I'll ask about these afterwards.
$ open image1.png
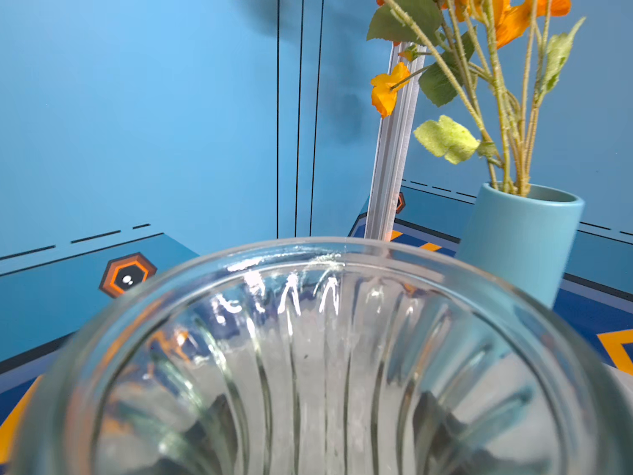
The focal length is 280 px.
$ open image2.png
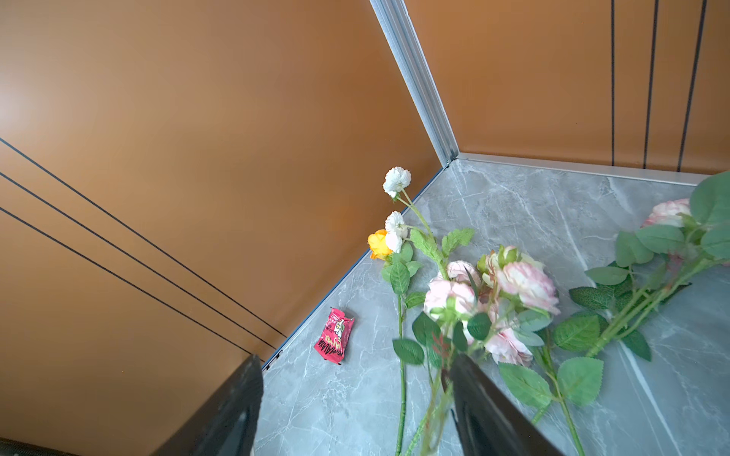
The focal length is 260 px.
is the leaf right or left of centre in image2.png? Right
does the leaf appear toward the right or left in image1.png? Right
